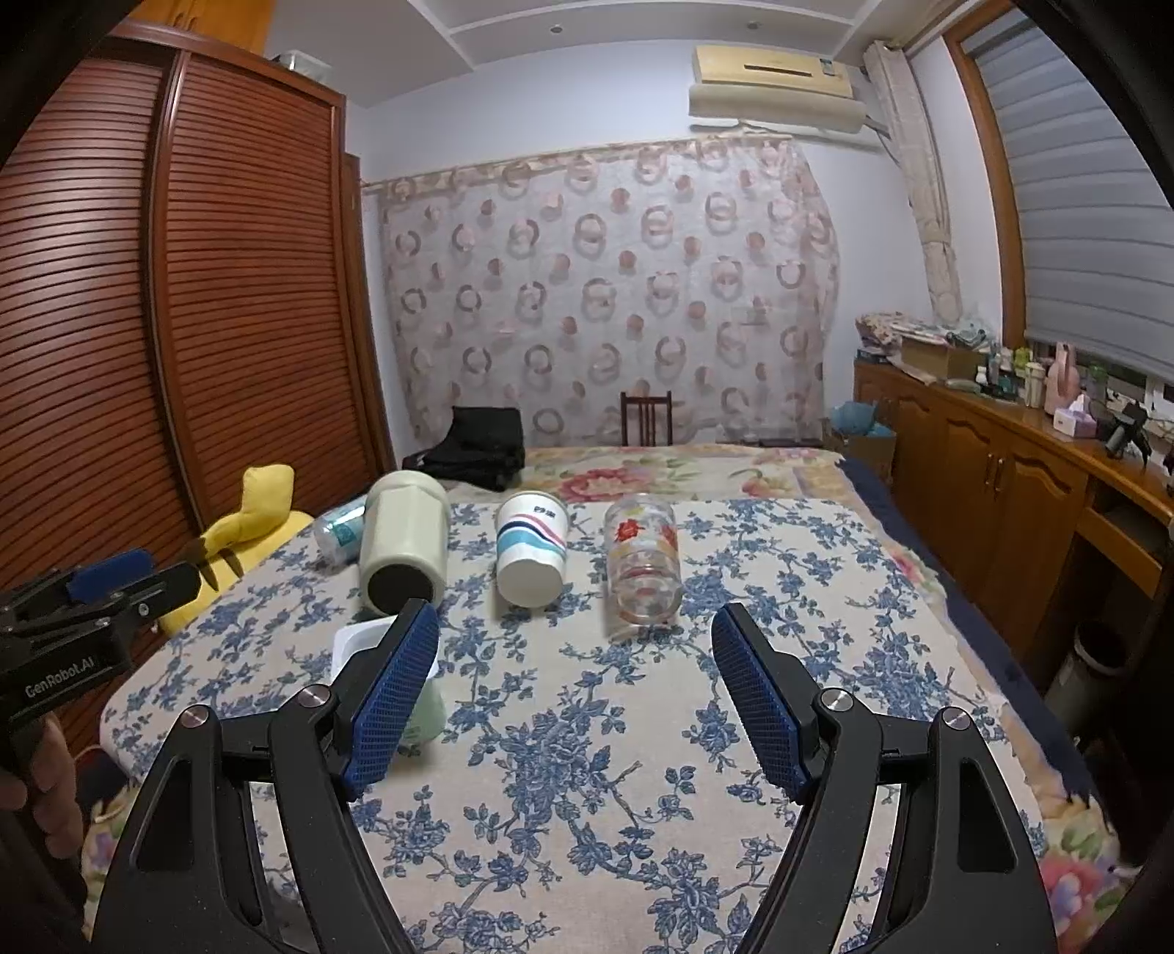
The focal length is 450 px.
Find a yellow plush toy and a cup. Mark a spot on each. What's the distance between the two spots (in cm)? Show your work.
Yellow plush toy: pixel (242, 538), depth ~ 63.9 cm
Cup: pixel (532, 518), depth ~ 36.7 cm
Gap in the image plane ~ 55.7 cm
Depth gap = 63.9 - 36.7 = 27.2 cm
Distance = sqrt(gap in the image plane**2 + depth gap**2) = sqrt(55.7**2 + 27.2**2) = 62.0 cm
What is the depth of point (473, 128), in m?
1.730
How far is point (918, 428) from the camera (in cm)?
136.2
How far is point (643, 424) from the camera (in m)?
2.171
